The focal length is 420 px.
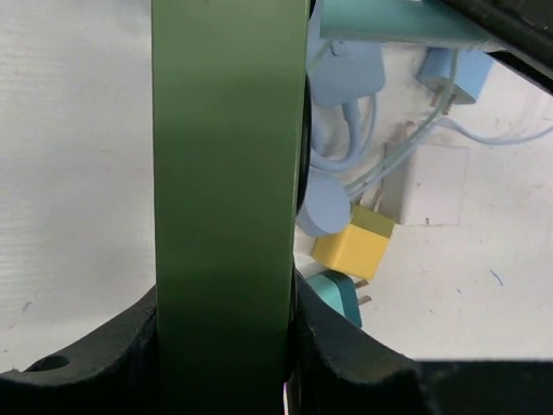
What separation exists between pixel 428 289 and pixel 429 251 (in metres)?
0.032

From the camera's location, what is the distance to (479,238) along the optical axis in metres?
0.360

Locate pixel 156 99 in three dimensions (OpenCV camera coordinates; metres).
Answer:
(-0.023, -0.021, 0.079)

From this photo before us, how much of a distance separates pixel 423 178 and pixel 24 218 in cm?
24.3

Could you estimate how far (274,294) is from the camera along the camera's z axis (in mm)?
90

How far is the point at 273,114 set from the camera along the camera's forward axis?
0.270 feet

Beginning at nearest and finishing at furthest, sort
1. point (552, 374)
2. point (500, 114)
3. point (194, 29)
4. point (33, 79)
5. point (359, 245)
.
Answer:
point (552, 374) → point (194, 29) → point (33, 79) → point (359, 245) → point (500, 114)

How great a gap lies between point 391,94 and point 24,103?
0.747 ft

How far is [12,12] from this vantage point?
196 millimetres

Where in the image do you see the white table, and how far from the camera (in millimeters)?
(15, 154), 207 millimeters

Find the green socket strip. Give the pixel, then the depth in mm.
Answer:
[221, 154], 83 mm

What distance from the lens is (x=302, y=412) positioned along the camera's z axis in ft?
0.267

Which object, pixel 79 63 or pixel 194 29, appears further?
pixel 79 63

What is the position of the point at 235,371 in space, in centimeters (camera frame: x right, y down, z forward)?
(-0.9, 3.5, 9.2)

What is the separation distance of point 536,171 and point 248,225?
0.374 m

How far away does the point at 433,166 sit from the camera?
289mm

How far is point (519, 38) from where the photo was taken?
2.56 inches

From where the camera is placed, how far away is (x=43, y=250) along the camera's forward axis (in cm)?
22.0

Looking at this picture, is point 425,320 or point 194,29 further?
point 425,320
